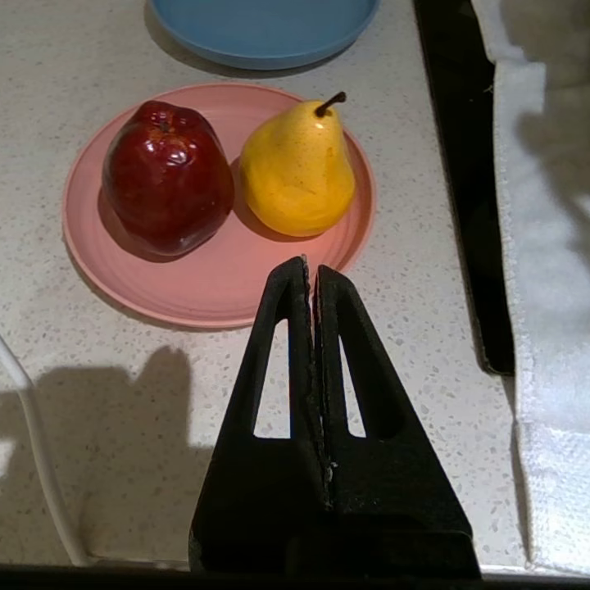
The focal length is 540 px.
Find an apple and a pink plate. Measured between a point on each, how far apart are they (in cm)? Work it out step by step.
Apple: at (165, 166), depth ~ 26.6 cm
Pink plate: at (198, 289), depth ~ 31.5 cm
Offset in the image plane ~ 6.1 cm
Depth offset = 31.5 - 26.6 = 4.9 cm
Straight-line distance = sqrt(offset in the image plane**2 + depth offset**2) = sqrt(6.1**2 + 4.9**2) = 7.8 cm
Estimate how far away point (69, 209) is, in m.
0.321
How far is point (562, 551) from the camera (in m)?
0.252
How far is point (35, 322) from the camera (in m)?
0.307
